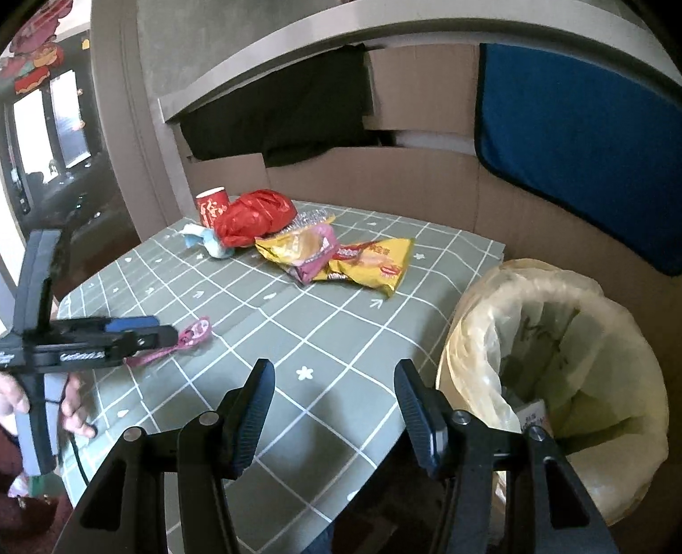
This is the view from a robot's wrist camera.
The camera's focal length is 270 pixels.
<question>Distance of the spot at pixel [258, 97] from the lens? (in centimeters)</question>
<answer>43 centimetres.</answer>
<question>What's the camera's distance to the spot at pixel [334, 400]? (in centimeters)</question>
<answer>18 centimetres.</answer>
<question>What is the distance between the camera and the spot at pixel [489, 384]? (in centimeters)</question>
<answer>14 centimetres.</answer>
